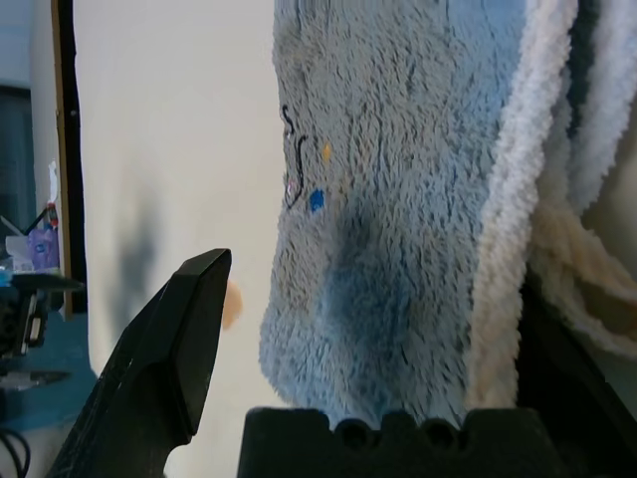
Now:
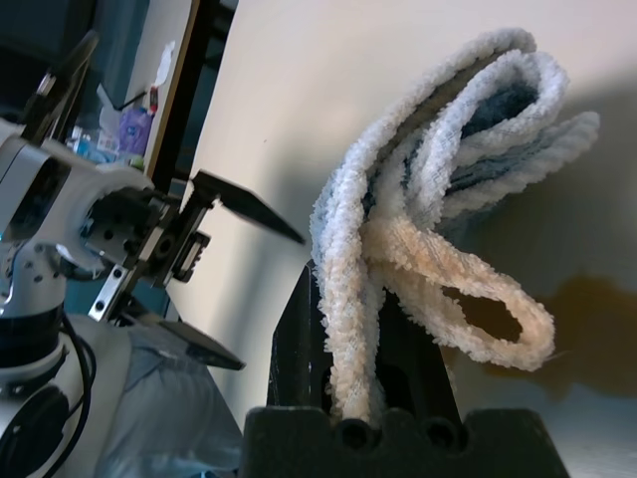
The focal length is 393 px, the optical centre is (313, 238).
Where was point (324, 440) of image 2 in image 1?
on the gripper
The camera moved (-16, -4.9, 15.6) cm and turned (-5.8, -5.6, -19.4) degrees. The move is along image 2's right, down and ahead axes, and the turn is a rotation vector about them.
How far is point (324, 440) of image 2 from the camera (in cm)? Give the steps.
In image 1: it moves with the camera, so can't triangulate
Depth by eye ≈ 5.6 cm
